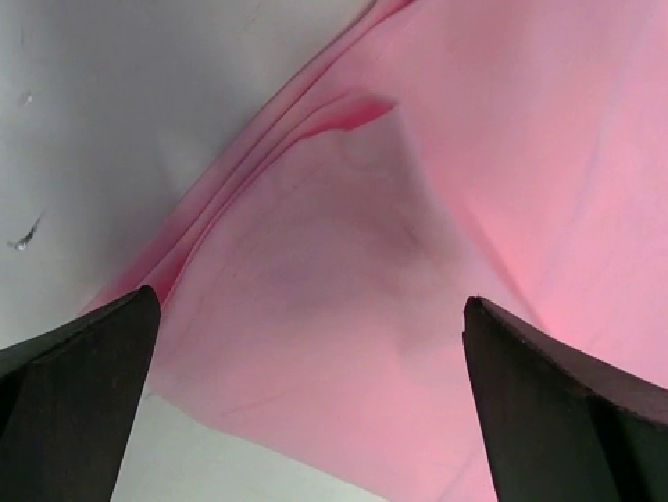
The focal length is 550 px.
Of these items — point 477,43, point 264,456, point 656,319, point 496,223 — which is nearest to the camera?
point 477,43

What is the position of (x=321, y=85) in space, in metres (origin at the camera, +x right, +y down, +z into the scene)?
(-0.004, -0.049, 0.161)

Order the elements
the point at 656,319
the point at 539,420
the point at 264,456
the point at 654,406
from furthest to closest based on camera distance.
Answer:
the point at 656,319 → the point at 264,456 → the point at 539,420 → the point at 654,406

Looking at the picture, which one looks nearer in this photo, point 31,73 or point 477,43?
point 31,73

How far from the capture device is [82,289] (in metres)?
0.171

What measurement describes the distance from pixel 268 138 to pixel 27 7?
7.0 centimetres

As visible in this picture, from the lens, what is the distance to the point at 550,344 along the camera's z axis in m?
0.108

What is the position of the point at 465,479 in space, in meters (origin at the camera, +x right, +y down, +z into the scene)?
(0.080, 0.138, 0.330)

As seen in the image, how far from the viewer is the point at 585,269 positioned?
259mm

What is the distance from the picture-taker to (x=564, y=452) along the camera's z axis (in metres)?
0.086

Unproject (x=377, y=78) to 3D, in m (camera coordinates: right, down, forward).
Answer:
(0.013, -0.053, 0.167)

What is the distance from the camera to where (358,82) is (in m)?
0.165

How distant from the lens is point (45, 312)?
170 mm

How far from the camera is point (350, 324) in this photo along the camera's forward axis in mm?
221

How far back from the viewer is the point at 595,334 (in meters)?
0.294

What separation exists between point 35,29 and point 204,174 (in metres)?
0.057

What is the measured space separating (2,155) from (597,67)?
195mm

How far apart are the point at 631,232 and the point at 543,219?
0.059m

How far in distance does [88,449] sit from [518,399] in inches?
3.41

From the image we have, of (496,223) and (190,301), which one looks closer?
(190,301)

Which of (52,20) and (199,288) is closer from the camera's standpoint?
(52,20)

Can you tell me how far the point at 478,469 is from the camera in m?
0.329
